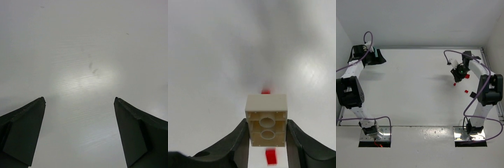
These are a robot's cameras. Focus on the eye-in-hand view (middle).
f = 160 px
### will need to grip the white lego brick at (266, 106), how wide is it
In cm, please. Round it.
approximately 3 cm

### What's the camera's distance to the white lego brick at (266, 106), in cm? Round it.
approximately 12 cm

